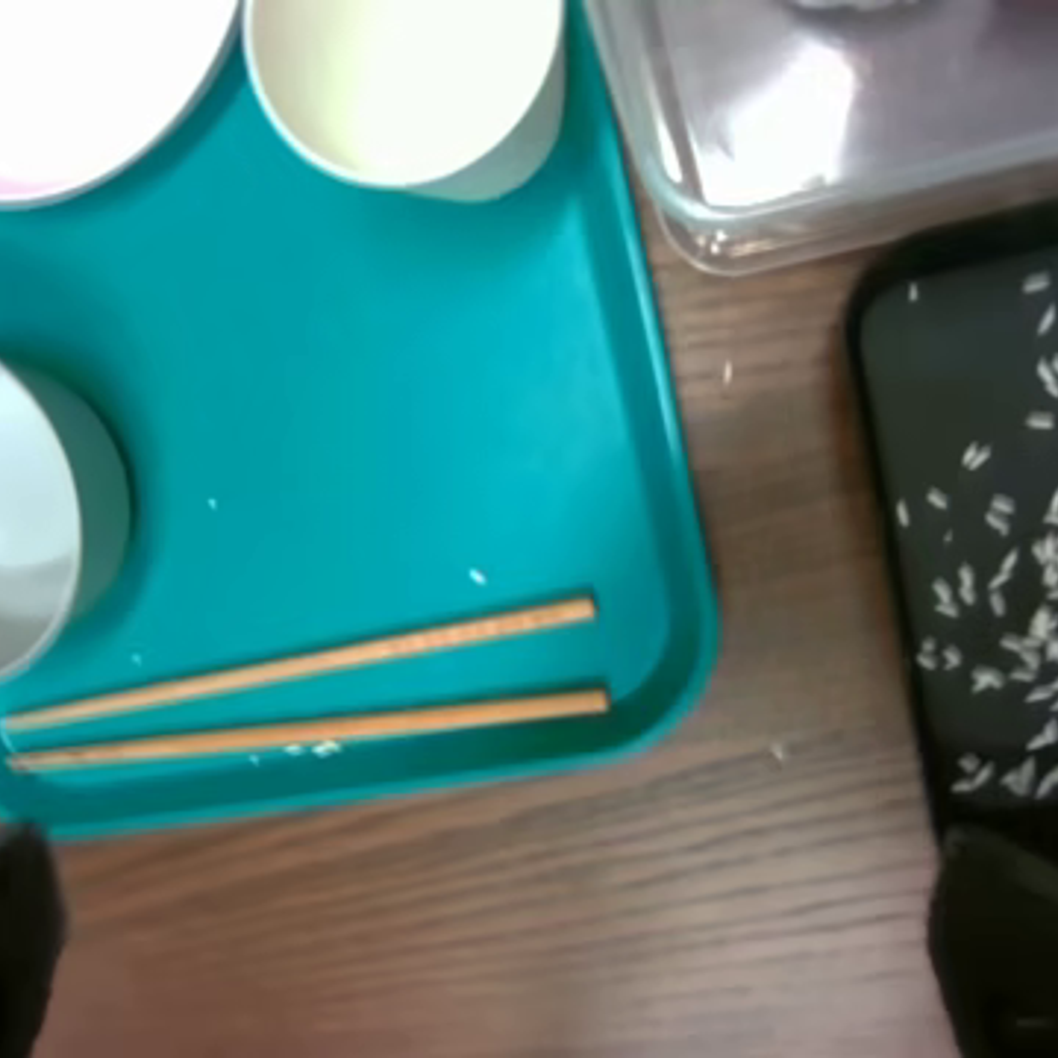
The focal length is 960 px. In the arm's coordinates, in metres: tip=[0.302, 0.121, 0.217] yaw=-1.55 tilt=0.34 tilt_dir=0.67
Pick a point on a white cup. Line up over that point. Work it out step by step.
White cup: pixel (412, 86)
Where the gripper would land: (638, 526)
Error right in the image ≈ -0.052 m
Error up in the image ≈ 0.117 m
Image right, in the arm's axes = (cos(yaw), sin(yaw)) = (cos(-1.55), sin(-1.55)) = (0.021, -1.000)
Image up, in the arm's axes = (-sin(yaw), cos(yaw)) = (1.000, 0.021)
Move = error right × image right + error up × image up = -0.052 × (0.021, -1.000) + 0.117 × (1.000, 0.021) = (0.116, 0.054) m
New position = tip + move = (0.302, 0.121) + (0.116, 0.054) = (0.418, 0.175) m
Length of the move = √(0.116² + 0.054²) = 0.128 m
Lined up to begin with (within 0.02 m)? 0.128 ≥ 0.02, so no
